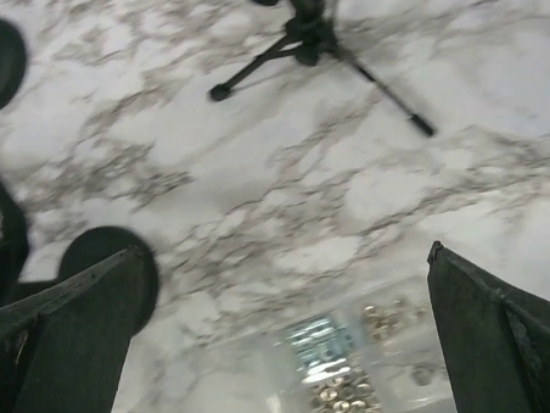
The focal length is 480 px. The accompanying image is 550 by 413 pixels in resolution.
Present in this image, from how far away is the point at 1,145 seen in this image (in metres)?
0.530

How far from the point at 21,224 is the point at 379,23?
0.308m

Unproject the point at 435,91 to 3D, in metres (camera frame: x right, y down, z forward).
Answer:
(0.129, -0.092, 0.377)

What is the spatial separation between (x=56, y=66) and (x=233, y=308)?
319 millimetres

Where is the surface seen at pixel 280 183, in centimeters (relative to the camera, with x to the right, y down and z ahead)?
(0.5, -2.0, 41.6)

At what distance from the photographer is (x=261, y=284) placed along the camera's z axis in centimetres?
41.5

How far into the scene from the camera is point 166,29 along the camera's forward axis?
1.541 ft

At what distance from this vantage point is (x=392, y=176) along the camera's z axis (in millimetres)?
383

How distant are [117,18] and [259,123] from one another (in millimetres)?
199

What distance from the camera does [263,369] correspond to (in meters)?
0.408

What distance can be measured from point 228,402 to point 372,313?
0.493ft

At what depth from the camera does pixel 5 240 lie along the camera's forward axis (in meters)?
0.258

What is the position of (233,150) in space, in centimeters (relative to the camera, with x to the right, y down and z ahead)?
(-3.7, -5.1, 43.4)

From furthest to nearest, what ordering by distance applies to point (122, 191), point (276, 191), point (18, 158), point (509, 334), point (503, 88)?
point (18, 158)
point (122, 191)
point (276, 191)
point (503, 88)
point (509, 334)

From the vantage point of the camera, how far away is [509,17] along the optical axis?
14.21 inches

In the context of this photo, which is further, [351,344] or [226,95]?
[226,95]

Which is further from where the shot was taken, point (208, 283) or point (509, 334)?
point (208, 283)

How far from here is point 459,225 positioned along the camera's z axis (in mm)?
363

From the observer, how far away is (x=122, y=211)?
47.0 centimetres

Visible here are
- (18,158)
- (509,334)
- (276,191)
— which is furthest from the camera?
(18,158)

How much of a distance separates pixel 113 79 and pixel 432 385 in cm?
40.6

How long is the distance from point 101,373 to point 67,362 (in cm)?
1.9

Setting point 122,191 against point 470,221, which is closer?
point 470,221
